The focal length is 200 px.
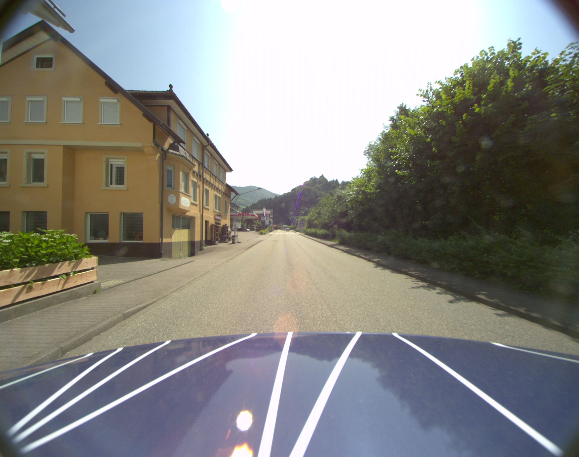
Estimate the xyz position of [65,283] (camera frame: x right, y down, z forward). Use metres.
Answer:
(-4.74, 1.10, 4.28)

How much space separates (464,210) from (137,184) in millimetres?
16935

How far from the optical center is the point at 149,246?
416 inches

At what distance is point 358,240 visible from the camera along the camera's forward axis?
50.8 ft

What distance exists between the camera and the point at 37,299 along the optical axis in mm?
3623

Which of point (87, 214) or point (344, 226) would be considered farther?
point (344, 226)

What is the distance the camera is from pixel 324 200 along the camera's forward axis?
45426 millimetres

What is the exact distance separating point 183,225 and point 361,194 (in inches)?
536

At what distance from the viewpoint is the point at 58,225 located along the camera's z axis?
9809 millimetres

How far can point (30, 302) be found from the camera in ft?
11.6

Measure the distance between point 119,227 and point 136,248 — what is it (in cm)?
144

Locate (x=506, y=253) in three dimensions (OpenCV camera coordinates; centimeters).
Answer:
(565, 59, 532)

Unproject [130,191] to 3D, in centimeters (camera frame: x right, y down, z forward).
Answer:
(-831, -204, 1054)

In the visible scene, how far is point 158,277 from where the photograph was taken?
6931 mm

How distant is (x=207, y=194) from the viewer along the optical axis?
1801 cm

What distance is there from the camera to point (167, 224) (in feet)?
37.7

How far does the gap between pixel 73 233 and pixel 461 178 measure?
1794cm

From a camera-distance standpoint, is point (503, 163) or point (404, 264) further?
point (404, 264)

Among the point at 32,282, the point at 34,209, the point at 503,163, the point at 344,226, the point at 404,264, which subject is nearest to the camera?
the point at 32,282

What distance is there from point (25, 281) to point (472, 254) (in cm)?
1037

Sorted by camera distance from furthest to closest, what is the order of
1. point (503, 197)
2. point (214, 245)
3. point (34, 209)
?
1. point (214, 245)
2. point (34, 209)
3. point (503, 197)

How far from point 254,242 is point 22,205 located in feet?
52.5
